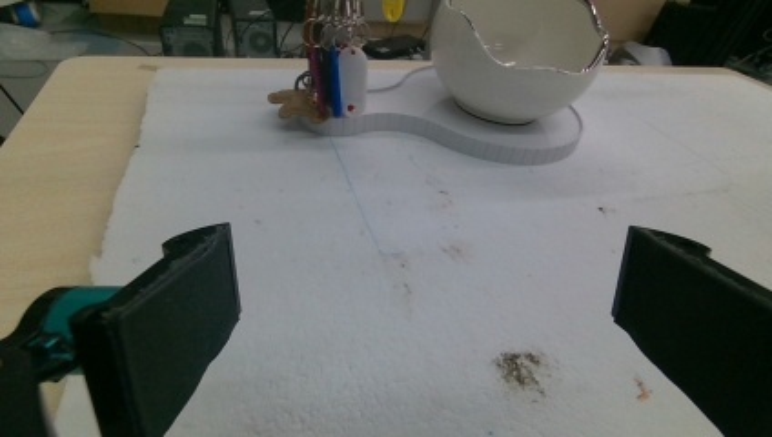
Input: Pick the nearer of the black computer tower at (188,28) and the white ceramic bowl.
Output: the white ceramic bowl
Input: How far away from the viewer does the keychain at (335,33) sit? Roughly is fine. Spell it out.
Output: ten inches
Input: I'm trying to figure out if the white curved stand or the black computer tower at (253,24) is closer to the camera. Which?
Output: the white curved stand
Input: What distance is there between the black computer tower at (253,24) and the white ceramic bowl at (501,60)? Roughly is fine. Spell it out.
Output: fifty-five inches
